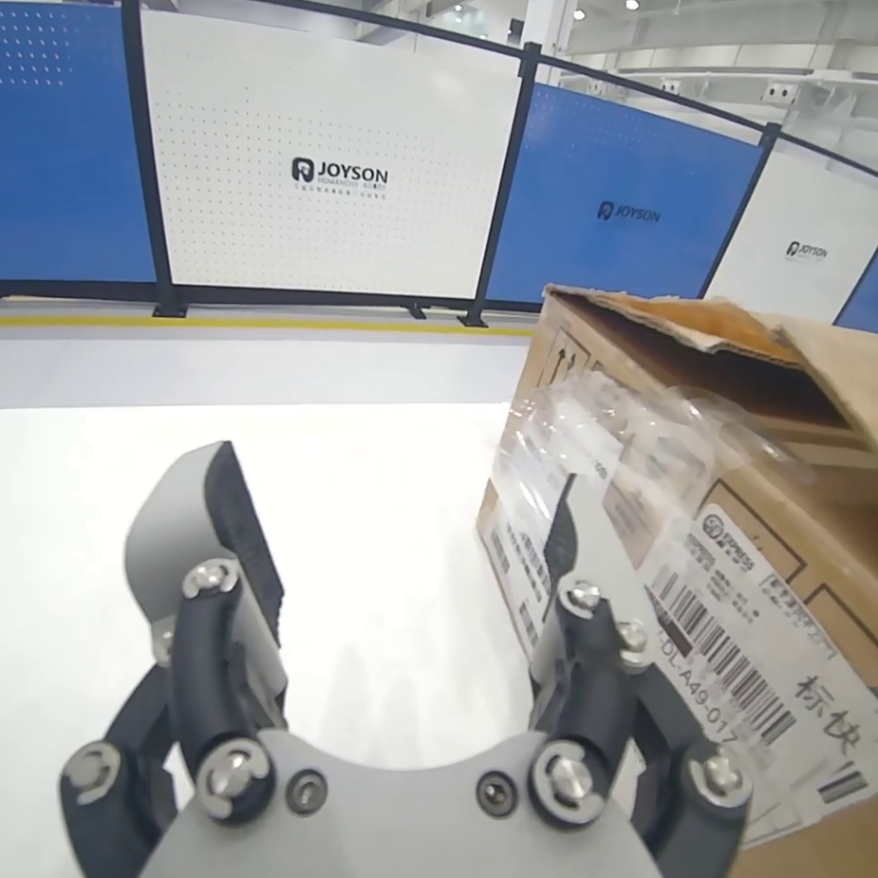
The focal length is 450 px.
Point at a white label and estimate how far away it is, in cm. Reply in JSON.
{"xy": [767, 684], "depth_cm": 11.4}
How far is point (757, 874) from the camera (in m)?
0.11
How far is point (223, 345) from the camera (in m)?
1.86
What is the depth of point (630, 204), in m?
2.21
